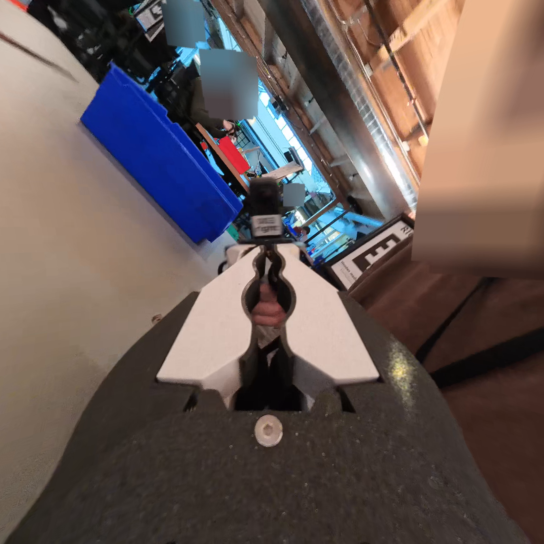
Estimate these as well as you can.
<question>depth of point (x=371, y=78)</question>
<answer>11.3 ft</answer>
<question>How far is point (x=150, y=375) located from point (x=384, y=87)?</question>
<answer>15.7 ft</answer>
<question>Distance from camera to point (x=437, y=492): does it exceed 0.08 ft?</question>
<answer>yes</answer>
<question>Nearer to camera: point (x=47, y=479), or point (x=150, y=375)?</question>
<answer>point (x=150, y=375)</answer>
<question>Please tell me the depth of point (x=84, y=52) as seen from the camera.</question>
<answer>8.1 ft</answer>
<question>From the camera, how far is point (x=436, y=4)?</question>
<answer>7.0 ft</answer>
